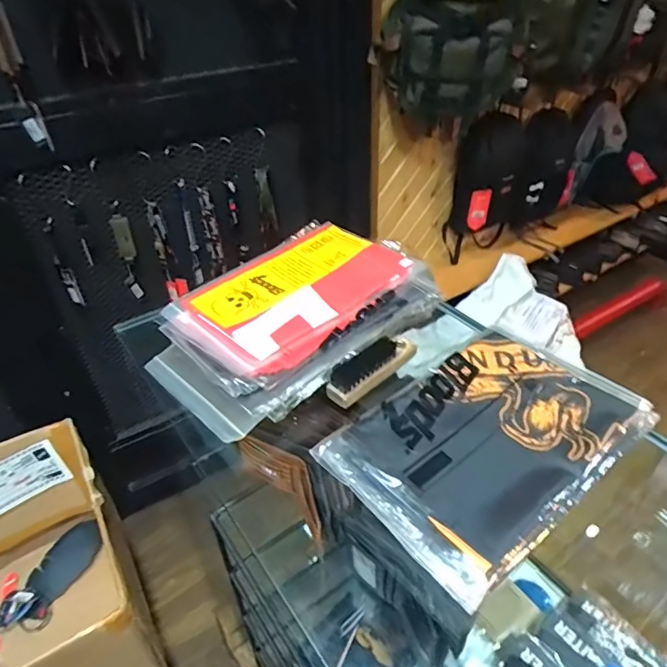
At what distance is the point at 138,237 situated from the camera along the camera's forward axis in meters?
1.209

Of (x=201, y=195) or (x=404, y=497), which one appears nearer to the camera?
(x=404, y=497)

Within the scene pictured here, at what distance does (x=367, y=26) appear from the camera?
1.350m

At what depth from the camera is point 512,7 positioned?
1.079 m

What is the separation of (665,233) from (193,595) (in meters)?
2.468

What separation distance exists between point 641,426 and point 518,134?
1317 mm

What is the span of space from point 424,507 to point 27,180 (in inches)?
42.35

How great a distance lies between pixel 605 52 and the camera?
4.798ft

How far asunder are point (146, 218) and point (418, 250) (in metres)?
0.973

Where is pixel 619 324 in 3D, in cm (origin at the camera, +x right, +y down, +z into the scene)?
(127.1, -3.8, 224.5)

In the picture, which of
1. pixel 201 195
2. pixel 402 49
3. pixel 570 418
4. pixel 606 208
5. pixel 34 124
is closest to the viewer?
pixel 570 418

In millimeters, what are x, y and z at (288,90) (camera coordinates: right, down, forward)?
(-112, -603, 1256)

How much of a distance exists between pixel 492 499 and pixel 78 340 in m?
1.123

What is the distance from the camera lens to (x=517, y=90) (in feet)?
4.376

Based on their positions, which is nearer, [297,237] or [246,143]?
[297,237]

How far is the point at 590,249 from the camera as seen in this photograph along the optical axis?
215.2 cm

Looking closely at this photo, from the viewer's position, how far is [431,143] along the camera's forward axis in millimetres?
1530

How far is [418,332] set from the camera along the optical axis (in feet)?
5.817

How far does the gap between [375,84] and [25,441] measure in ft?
4.037

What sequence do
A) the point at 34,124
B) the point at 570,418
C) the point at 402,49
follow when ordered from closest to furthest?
1. the point at 570,418
2. the point at 34,124
3. the point at 402,49

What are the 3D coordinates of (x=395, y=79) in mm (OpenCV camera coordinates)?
(148, -603, 1200)

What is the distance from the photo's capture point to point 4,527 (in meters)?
1.144

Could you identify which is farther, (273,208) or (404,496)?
(273,208)
